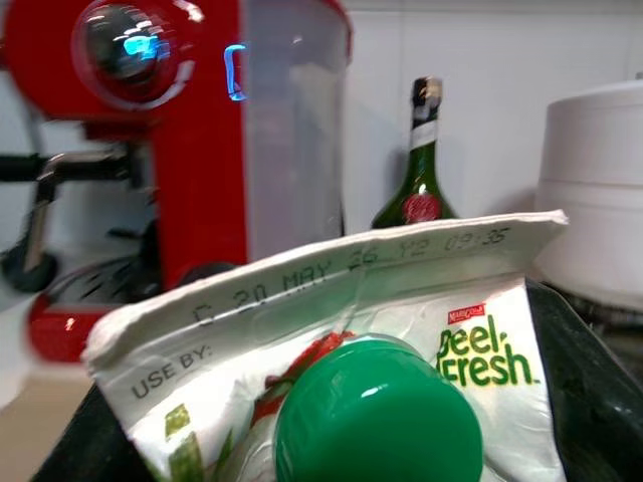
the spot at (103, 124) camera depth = 29 cm.
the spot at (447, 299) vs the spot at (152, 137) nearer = The spot at (447, 299).
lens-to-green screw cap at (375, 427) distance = 6 cm.
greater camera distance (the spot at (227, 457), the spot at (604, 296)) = The spot at (604, 296).
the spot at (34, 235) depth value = 32 cm.
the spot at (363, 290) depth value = 7 cm.
